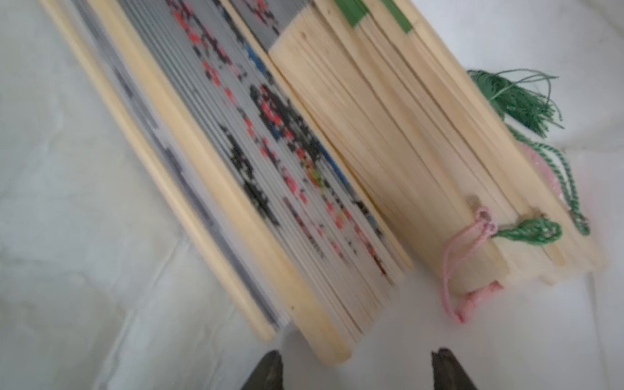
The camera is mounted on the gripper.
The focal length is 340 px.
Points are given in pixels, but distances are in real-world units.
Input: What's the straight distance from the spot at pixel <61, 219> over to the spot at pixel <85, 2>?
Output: about 5.4 centimeters
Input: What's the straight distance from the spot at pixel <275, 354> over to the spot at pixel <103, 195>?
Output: about 6.3 centimeters
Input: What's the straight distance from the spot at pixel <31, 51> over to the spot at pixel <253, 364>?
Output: about 10.7 centimeters
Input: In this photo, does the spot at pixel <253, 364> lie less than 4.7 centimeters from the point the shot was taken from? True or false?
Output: false
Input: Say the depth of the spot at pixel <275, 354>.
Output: about 9.4 centimeters
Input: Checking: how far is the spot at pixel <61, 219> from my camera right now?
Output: about 9.7 centimeters
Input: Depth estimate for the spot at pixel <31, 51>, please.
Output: about 10.6 centimeters
